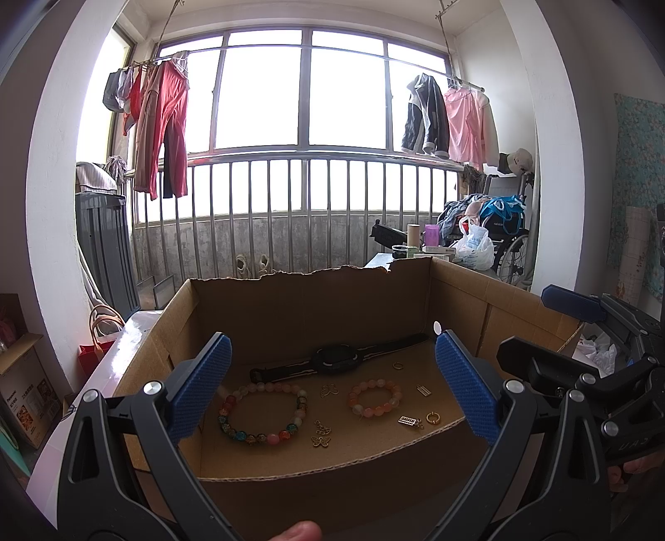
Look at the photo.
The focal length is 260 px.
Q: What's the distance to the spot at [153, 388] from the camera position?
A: 65mm.
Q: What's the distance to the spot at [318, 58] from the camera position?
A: 1727mm.
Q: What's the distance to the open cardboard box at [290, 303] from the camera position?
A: 299mm.
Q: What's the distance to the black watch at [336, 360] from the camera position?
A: 297mm.
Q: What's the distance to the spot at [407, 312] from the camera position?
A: 355mm.
